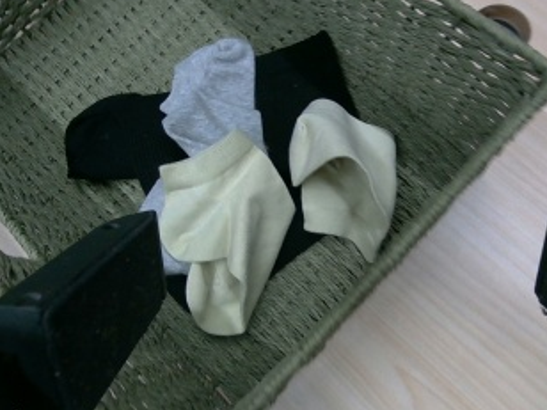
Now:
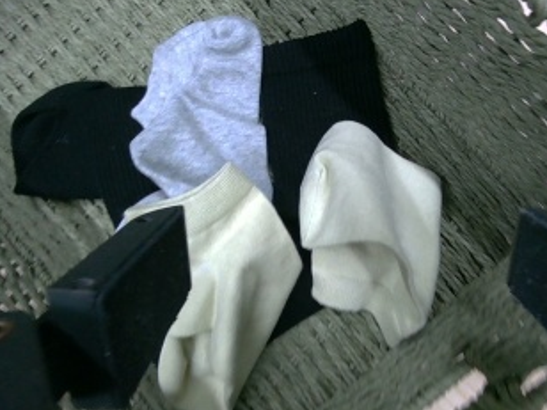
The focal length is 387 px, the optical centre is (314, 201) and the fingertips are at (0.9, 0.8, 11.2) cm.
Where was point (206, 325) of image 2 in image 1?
[223, 253]
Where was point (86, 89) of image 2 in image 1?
[122, 99]
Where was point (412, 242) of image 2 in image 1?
[374, 172]
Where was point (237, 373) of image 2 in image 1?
[248, 297]
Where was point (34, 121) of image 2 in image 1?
[82, 125]
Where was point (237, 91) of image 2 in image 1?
[237, 89]
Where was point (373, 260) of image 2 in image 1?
[348, 194]
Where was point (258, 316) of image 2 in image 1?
[263, 246]
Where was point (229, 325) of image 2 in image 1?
[241, 251]
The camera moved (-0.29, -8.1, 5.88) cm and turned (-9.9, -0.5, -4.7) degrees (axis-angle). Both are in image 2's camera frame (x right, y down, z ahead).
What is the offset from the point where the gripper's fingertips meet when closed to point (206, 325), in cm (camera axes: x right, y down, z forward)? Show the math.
Same point in image 1: (223, 253)
Lens distortion: small
Corrected for the turn = (223, 253) rotated by (9.9, 0.5, 4.7) degrees = (226, 178)
Shift in y = 178 − 325 = -147 px
Pixels from centre = 178 − 201 = -23 px
Depth = (focal length × move down − pixels from centre × move ahead) ÷ shift = (387 × (-8.1) − (-23) × 5.88) ÷ (-147) = (-3134.7 − (-135.24)) ÷ (-147) = -2999.46 ÷ (-147) = 20.4 cm
Right of the camera = (x − centre x) × depth ÷ focal length = (206 − 314) × 20.4 ÷ 387 = -5.7 cm
Down from the camera = (y − centre y) × depth ÷ focal length = (325 − 201) × 20.4 ÷ 387 = 6.5 cm
Offset = (right, down, depth) − fingertips = (-5.7, 6.5, 20.4) − (0.9, 0.8, 11.2) = (-6.6, 5.7, 9.2) cm
Between the fingers? no
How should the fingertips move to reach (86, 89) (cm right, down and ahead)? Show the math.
Same point in image 1: (122, 99)
Lens distortion: small
Corrected for the turn = (122, 99) rotated by (9.9, 0.5, 4.7) degrees = (126, 7)
Shift in y = 7 − 89 = -82 px
Pixels from centre = 7 − 201 = -194 px
Depth = (focal length × move down − pixels from centre × move ahead) ÷ shift = (387 × (-8.1) − (-194) × 5.88) ÷ (-82) = (-3134.7 − (-1140.72)) ÷ (-82) = -1993.98 ÷ (-82) = 24.3 cm
Right of the camera ≈ -14.5 cm
Down from the camera ≈ -7.1 cm
Offset = (right, down, depth) − fingertips = (-14.5, -7.1, 24.3) − (0.9, 0.8, 11.2) = (-15.4, -7.9, 13.1) cm
Between the fingers? no
